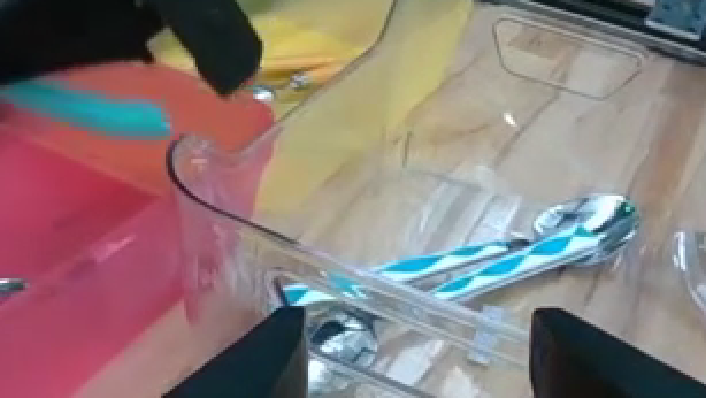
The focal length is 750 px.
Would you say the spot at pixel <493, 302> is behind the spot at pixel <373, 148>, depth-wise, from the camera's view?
no

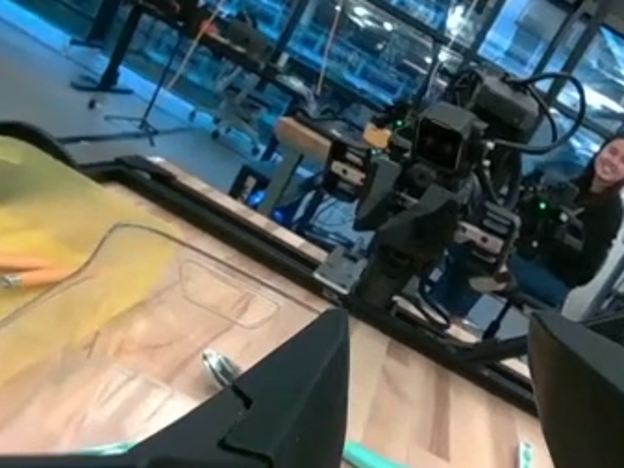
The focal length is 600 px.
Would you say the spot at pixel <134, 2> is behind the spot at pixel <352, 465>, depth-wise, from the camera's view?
yes

